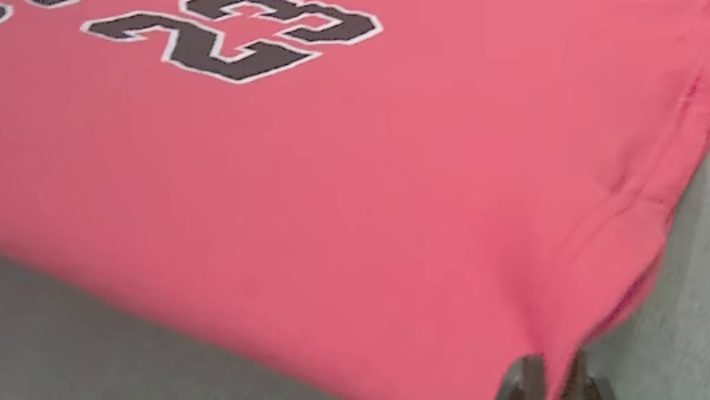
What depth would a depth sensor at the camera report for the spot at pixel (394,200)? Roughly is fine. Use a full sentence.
In this image, the depth of the spot at pixel (394,200) is roughly 0.20m.

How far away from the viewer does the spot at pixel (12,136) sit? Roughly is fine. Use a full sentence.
From where the picture was taken, the spot at pixel (12,136) is about 0.24m away.

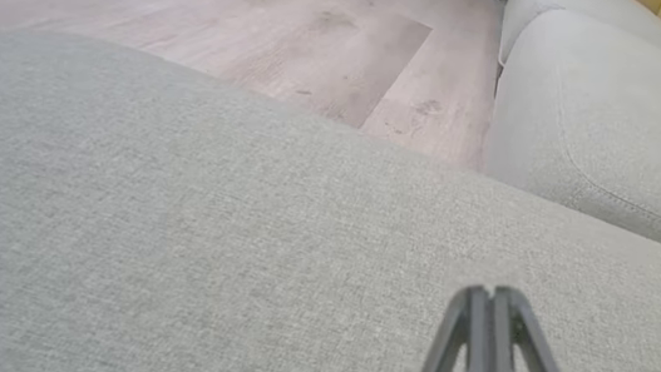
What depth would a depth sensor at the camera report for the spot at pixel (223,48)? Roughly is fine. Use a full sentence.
In this image, the depth of the spot at pixel (223,48) is roughly 1.52m.

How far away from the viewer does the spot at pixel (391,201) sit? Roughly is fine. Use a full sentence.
From where the picture was taken, the spot at pixel (391,201) is about 0.33m away.

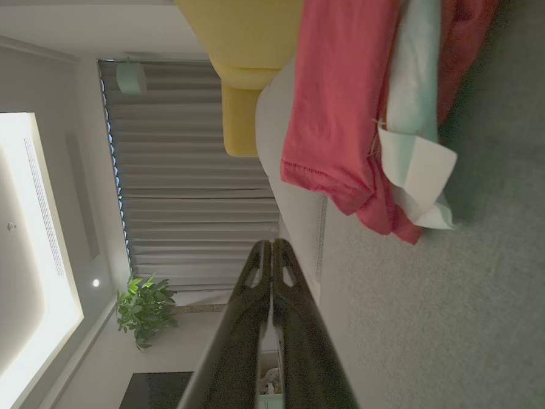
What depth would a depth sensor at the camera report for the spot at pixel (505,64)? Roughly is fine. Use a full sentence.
In this image, the depth of the spot at pixel (505,64) is roughly 0.13m.

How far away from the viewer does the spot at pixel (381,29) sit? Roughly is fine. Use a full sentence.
From where the picture was taken, the spot at pixel (381,29) is about 0.14m away.

